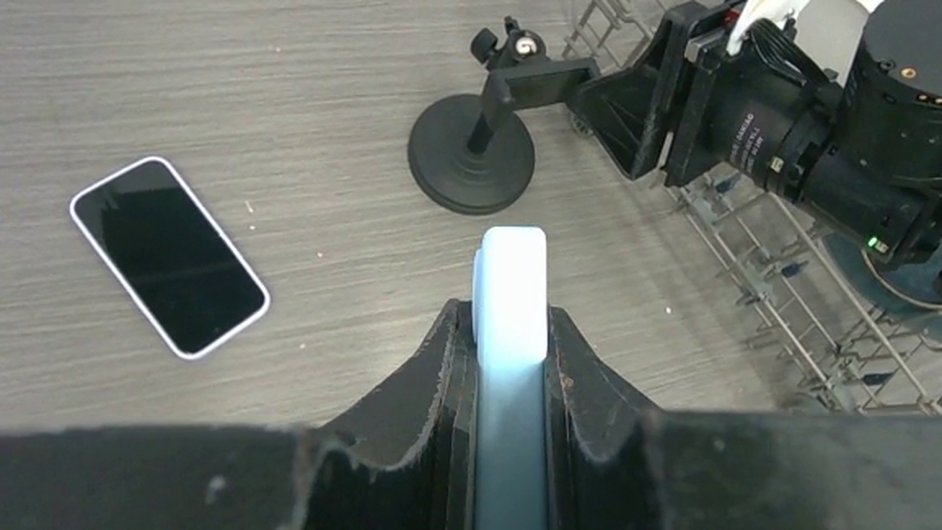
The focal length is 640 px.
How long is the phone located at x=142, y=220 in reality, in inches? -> Roughly 5.9 inches at its longest.
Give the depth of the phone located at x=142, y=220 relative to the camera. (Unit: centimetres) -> Depth: 46.8 centimetres.
